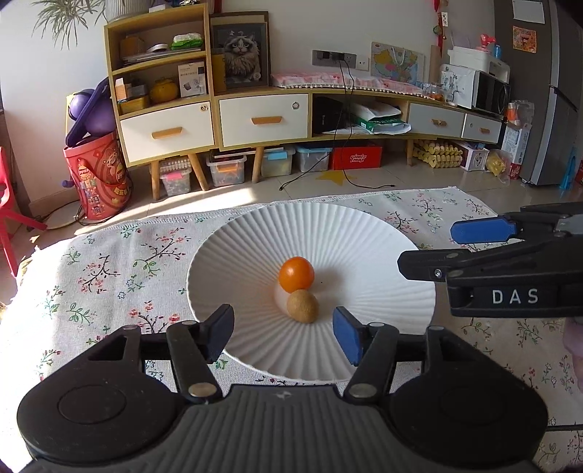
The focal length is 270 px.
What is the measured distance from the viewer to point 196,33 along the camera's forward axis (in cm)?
74.7

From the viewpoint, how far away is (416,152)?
56.34 inches

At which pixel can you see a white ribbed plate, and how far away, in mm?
[364,233], 279 mm

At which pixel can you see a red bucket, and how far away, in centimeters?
(98,174), 88.9 centimeters

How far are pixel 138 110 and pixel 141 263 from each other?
84.3cm

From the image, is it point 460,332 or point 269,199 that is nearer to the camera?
point 460,332

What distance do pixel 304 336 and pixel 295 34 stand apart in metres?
1.359

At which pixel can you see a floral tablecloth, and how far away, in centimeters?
(109, 277), 26.1 centimeters

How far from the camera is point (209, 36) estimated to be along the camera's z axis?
0.731 m

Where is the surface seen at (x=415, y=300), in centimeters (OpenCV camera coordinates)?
(10.8, 4.2, 20.0)

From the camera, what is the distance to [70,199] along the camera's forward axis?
1.092m

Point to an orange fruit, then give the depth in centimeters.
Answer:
[296, 274], 22.8 centimeters

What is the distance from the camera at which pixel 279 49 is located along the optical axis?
3.390ft

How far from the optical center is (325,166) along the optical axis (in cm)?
125.7

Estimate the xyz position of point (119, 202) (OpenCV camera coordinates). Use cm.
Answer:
(-71.1, -20.2, 101.2)

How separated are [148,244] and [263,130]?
860 millimetres

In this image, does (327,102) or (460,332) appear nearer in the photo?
(460,332)

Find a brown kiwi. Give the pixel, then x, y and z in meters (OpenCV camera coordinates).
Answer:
(301, 306), at (0.014, 0.045, 0.211)

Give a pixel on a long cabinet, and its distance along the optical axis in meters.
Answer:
[255, 119], 0.979 meters

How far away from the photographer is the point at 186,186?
1104 mm

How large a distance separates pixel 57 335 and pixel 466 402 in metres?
0.313

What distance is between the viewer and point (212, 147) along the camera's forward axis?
100.3 centimetres

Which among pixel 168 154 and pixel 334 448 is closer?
pixel 334 448
